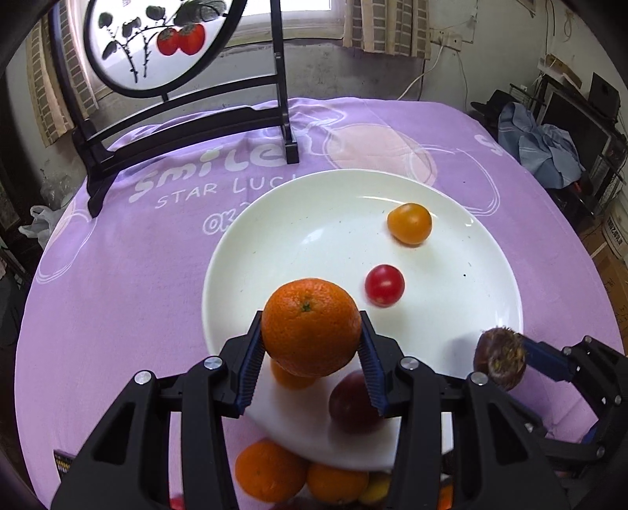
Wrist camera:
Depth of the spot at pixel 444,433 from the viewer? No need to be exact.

Around 0.11 meters

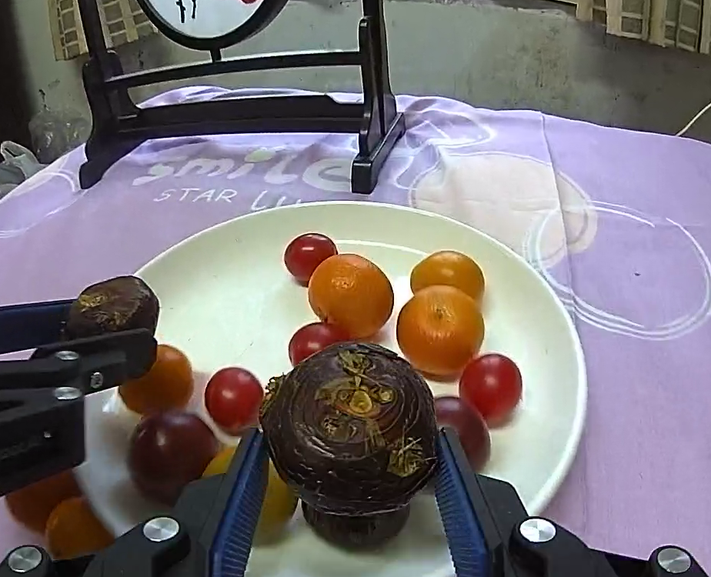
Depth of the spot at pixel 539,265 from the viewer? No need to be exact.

Around 0.30 meters

